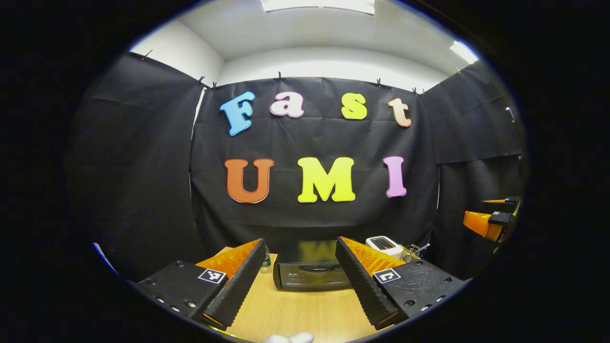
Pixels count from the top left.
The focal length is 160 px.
Along the camera's viewing axis, the point at (242, 277) is 7.3 cm out.
The z-distance from the camera to the point at (207, 148) is 79.3 cm.
The camera sees the point at (412, 95) at a depth of 83.8 cm.
From the viewpoint of this photo, the point at (213, 158) is 80.3 cm away.
In camera coordinates, the point at (224, 159) has a depth of 82.6 cm.
